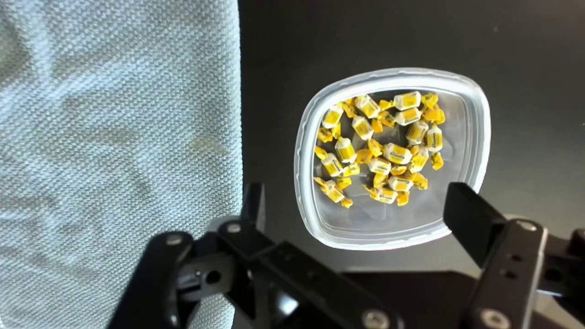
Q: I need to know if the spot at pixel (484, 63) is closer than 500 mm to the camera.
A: yep
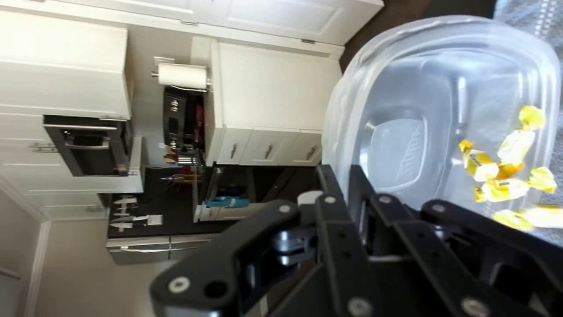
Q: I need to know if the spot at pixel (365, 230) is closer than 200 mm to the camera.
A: yep
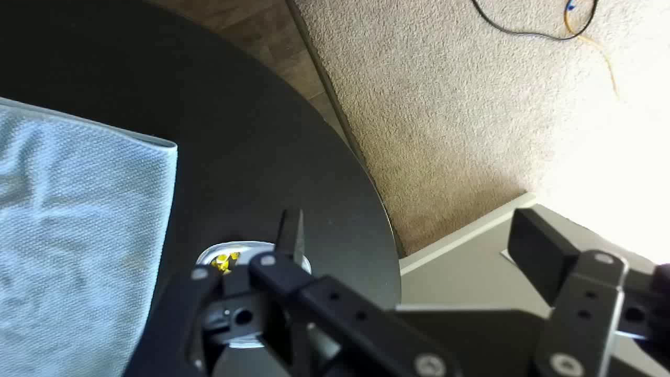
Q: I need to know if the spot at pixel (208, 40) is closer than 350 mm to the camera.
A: nope
